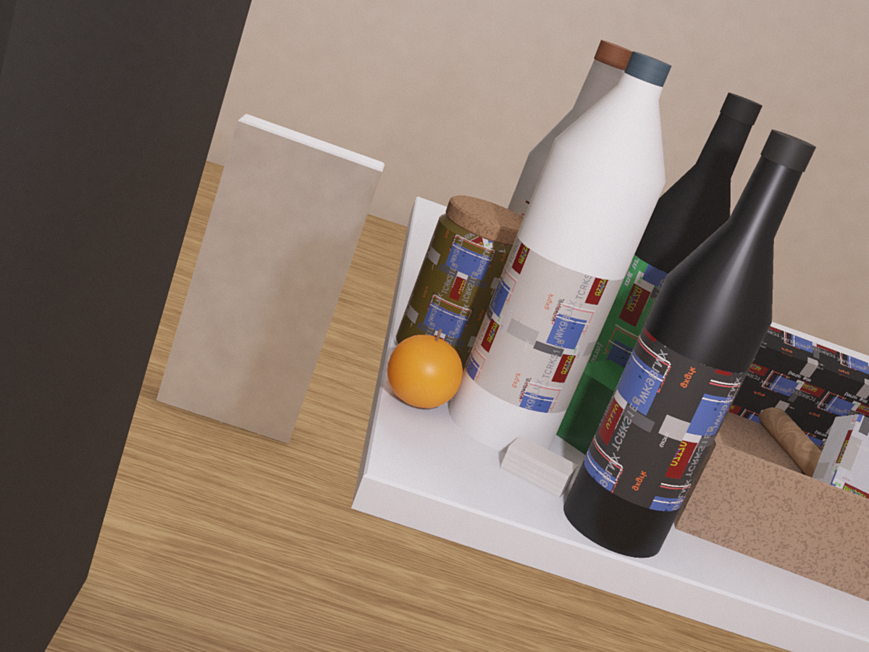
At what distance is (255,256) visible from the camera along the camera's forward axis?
222.9 centimetres

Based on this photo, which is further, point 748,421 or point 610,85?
point 748,421

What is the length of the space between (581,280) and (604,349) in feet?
0.552

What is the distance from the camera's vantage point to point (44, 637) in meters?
1.533

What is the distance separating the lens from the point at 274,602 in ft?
6.107

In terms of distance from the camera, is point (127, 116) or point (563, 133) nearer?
point (563, 133)

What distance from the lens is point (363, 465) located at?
79.0cm

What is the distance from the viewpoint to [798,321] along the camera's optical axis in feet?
14.662

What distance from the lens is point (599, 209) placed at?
79.5 cm

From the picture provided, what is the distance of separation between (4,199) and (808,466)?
722 mm

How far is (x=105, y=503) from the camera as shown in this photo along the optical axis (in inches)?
65.86

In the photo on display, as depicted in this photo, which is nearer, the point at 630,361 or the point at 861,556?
the point at 630,361

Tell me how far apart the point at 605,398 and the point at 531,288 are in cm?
13.1

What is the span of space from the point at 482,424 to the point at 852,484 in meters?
0.292

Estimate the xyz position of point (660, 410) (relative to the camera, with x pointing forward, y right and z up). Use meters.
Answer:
(0.741, 0.151, -0.056)

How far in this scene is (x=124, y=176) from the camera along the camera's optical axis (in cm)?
106.6

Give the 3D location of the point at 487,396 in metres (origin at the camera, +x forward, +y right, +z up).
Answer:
(0.856, 0.040, -0.054)
